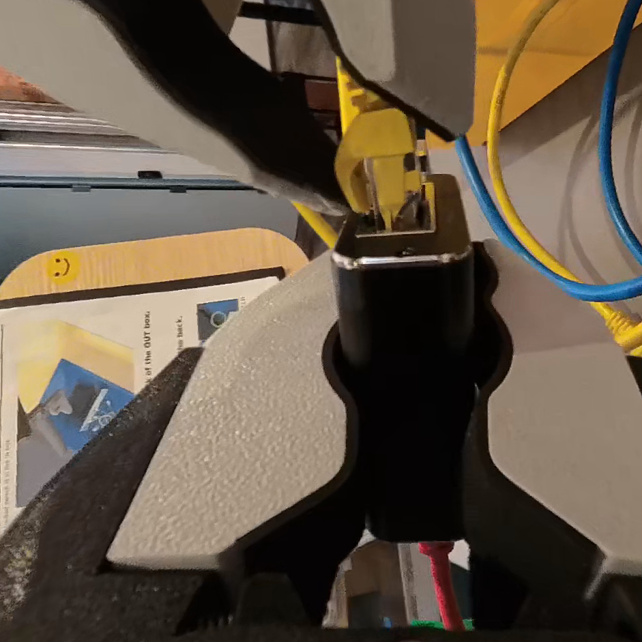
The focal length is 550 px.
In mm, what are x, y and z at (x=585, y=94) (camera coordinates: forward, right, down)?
(277, 148, -127)

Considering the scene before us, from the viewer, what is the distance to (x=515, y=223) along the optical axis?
0.828 ft

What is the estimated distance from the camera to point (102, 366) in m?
0.429

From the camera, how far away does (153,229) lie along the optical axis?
4606 mm

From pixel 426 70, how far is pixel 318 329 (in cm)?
4.8

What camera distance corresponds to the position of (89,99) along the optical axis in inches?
3.36

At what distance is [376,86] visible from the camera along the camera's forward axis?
0.071 meters

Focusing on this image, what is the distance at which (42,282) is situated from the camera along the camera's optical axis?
44.9 cm

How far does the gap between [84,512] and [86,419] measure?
14.77 inches

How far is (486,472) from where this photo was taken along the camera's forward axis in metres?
0.071

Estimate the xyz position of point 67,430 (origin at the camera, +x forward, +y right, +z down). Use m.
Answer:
(0.425, -0.168, 0.073)

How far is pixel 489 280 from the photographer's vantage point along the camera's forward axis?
4.28 inches

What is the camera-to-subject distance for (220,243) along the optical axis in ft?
1.416

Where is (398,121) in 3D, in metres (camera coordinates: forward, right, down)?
(0.081, 0.012, -0.031)
